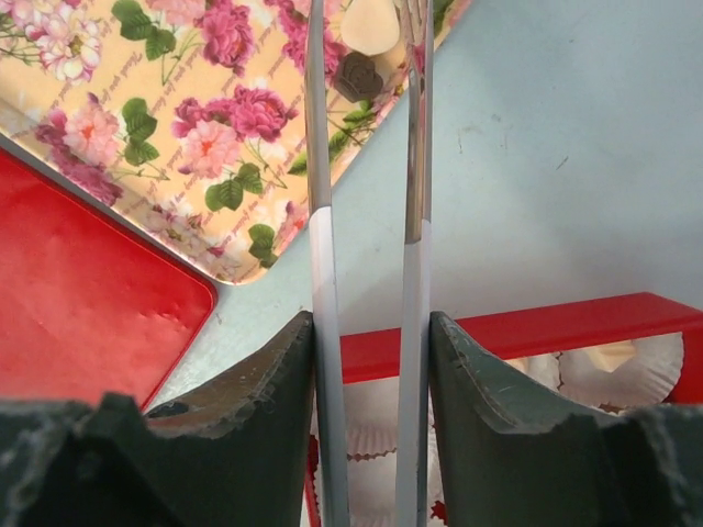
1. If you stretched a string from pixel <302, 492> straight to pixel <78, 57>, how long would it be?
0.263 m
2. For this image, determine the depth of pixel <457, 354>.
0.103 m
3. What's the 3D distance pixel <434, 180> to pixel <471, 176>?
0.024 m
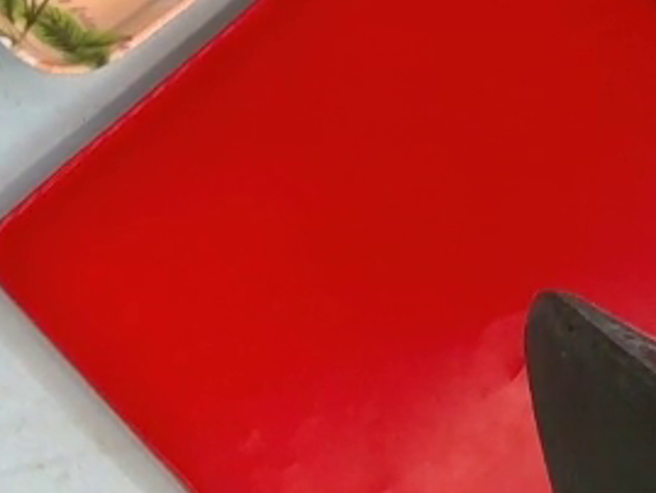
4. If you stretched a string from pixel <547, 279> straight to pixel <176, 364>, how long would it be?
0.130 m
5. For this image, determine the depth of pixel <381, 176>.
0.354 m
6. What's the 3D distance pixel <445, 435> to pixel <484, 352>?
0.030 m
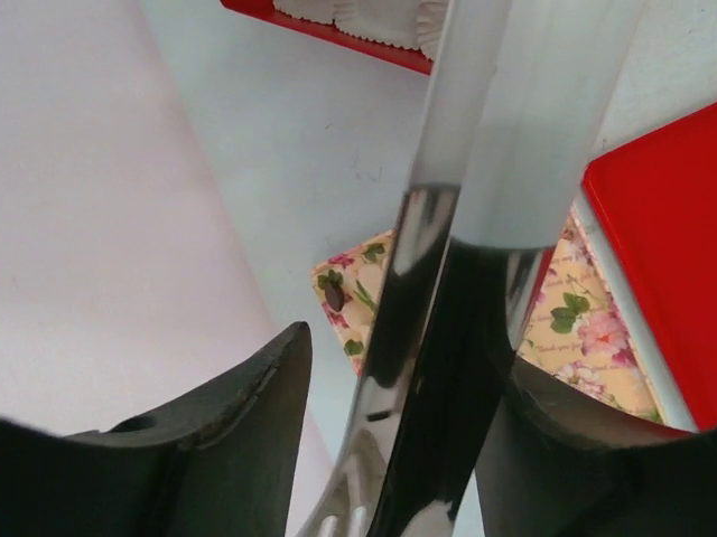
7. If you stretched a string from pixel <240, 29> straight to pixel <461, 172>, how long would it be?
0.452 m
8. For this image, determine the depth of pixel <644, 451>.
0.042 m
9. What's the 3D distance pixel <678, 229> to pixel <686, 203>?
0.016 m
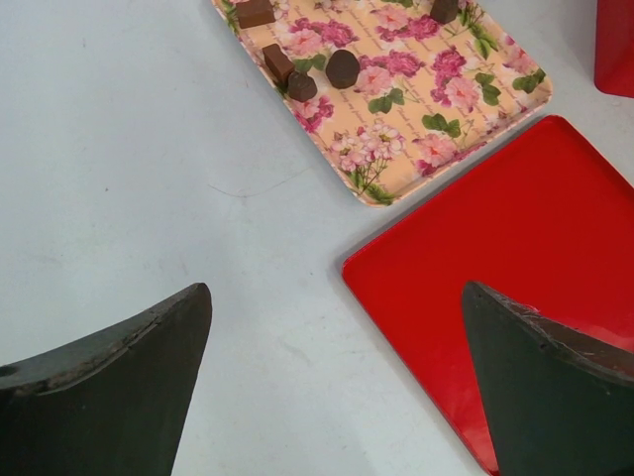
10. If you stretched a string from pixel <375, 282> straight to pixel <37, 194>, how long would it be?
0.315 m
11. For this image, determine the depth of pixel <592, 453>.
0.070 m
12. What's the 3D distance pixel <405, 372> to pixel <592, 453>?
0.269 m
